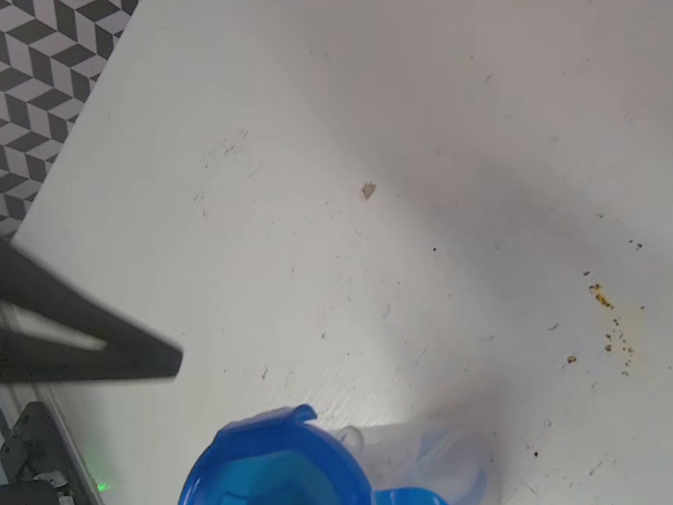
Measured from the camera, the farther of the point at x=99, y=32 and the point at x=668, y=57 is the point at x=99, y=32.
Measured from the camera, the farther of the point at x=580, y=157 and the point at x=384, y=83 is the point at x=384, y=83.
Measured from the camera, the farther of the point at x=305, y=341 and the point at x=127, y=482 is the point at x=127, y=482.
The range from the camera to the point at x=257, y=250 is 37 centimeters.
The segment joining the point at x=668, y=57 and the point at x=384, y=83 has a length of 16 centimeters.
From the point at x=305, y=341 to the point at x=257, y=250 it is 8 centimeters.
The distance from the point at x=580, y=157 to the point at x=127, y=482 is 38 centimeters.
